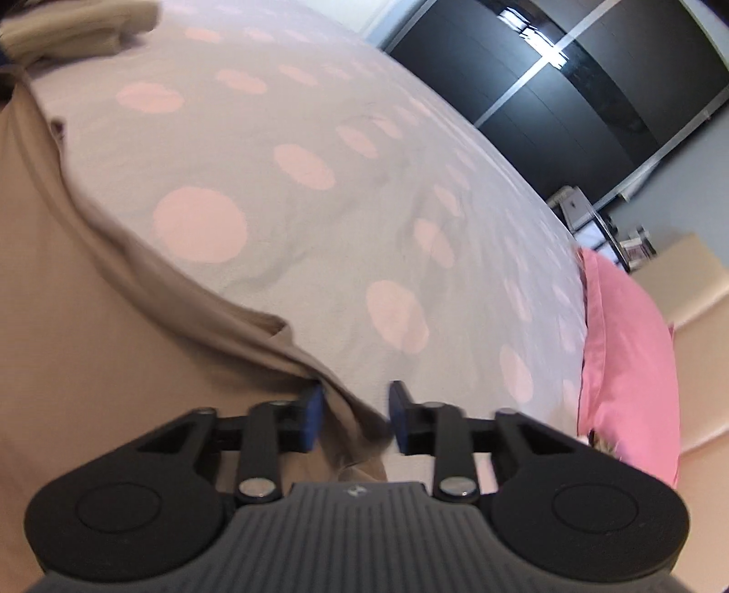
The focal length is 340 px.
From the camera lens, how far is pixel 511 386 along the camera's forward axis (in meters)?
0.370

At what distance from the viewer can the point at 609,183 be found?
1.719 m

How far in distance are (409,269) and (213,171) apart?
0.223 m

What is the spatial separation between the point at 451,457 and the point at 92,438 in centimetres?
16.4

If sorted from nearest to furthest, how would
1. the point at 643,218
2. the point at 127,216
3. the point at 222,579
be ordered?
the point at 222,579
the point at 127,216
the point at 643,218

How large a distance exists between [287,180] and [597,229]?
1535mm

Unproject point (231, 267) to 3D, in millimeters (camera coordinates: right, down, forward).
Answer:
(-92, -28, 235)

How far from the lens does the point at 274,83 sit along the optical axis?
1.404 feet

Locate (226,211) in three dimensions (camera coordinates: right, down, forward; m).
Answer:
(-0.107, -0.077, 0.256)

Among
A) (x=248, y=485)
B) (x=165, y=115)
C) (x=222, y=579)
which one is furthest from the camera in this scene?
(x=165, y=115)

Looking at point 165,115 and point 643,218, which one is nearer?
point 165,115

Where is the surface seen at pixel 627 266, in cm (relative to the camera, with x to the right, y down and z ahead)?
(129.6, -19.1, 126.3)

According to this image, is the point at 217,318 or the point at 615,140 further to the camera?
the point at 615,140

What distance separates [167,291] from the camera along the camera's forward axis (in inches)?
6.45

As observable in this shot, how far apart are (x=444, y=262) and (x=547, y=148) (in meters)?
2.021

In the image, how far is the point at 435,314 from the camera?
0.352 meters

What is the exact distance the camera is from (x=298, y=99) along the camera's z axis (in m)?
0.436

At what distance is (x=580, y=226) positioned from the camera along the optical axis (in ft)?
4.304

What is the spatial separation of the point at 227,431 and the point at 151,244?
0.175 m

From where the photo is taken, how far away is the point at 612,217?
5.831ft

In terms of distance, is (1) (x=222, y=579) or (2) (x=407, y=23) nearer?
(1) (x=222, y=579)

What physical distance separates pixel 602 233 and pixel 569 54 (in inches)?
48.70

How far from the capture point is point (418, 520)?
0.048 m
